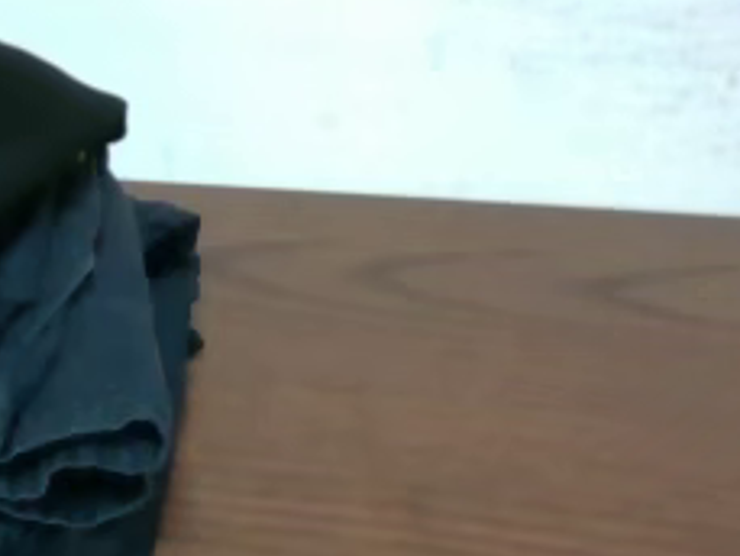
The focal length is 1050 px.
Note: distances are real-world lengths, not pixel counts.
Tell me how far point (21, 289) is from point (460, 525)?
0.570 ft

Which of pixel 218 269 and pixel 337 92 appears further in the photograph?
pixel 337 92

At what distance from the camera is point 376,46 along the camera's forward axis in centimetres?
59.4

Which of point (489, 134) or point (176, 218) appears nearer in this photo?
point (176, 218)

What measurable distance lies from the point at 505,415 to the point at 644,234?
8.42 inches

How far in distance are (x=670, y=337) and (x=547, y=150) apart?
0.529 ft

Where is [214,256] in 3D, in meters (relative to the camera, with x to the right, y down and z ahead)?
(-0.082, -0.011, 0.540)

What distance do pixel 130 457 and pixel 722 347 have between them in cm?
32.3

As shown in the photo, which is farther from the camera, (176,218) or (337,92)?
(337,92)

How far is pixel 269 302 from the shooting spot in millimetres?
504

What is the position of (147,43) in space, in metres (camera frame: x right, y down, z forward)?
(-0.126, -0.130, 0.582)

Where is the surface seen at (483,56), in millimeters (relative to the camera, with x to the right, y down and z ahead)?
(59, -121, 601)

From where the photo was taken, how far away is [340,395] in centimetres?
44.0

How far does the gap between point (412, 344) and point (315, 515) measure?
0.131 m

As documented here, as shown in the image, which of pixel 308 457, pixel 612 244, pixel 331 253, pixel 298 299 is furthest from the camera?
pixel 612 244

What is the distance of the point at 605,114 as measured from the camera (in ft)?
2.048

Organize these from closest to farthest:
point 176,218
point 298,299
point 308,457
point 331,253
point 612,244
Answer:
1. point 308,457
2. point 176,218
3. point 298,299
4. point 331,253
5. point 612,244

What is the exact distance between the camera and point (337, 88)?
0.603 m

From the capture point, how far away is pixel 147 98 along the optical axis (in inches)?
23.50

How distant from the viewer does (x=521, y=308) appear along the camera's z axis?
524mm

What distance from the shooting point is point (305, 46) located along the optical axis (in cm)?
59.1

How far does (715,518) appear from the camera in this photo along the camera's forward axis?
39.8 centimetres

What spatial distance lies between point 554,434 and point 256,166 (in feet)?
0.881
